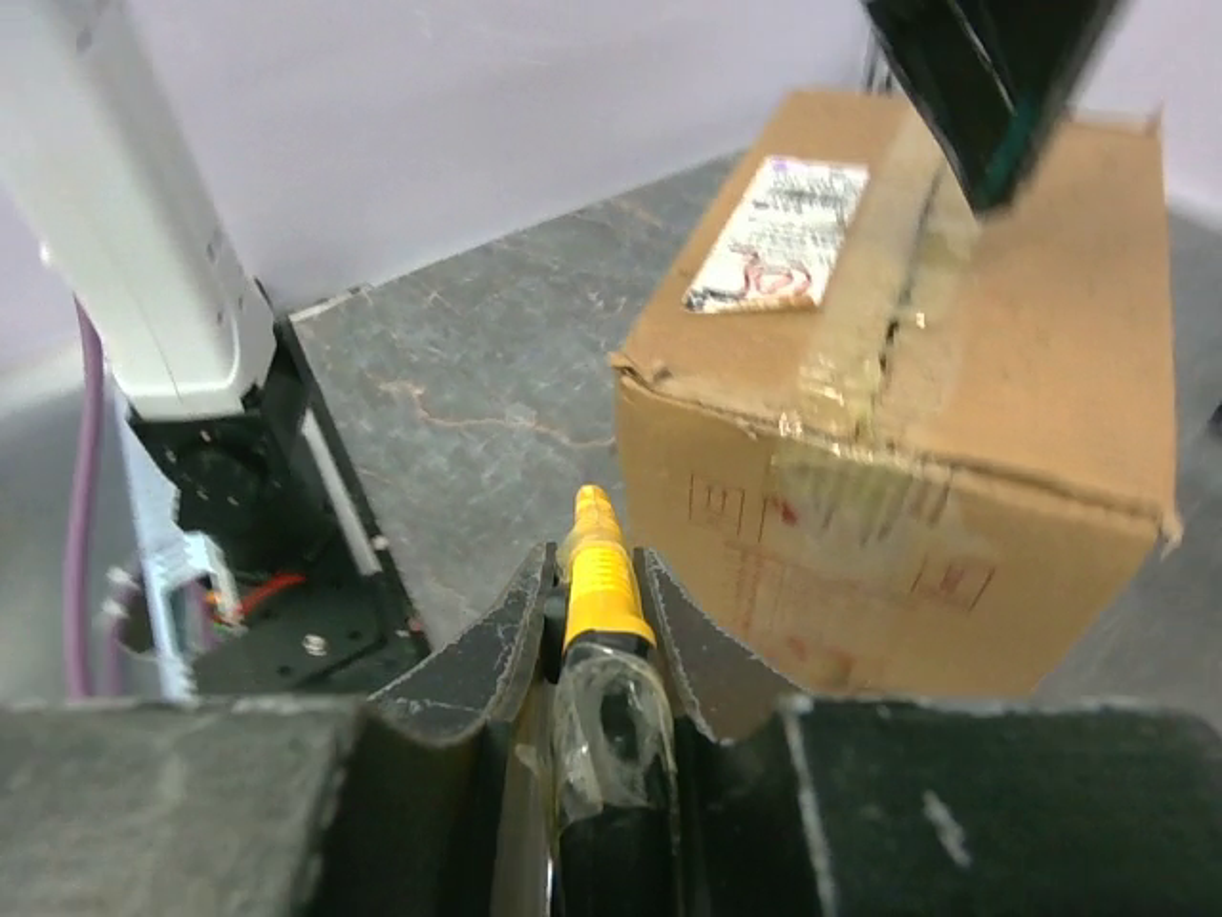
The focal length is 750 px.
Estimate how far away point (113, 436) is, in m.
0.550
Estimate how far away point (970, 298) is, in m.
0.285
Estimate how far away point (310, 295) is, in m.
0.700
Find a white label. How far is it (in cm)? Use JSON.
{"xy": [770, 262], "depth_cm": 31.4}
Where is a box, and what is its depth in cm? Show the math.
Location: (898, 405)
Opposite edges: (616, 386), (1174, 401)
Size in the image = √((1174 − 616)² + (401 − 386)²) = 558 px
True size ≈ 18.7 cm
Distance from the camera = focal length × true size ÷ size in the image = 750 × 18.7 ÷ 558 = 25.1 cm
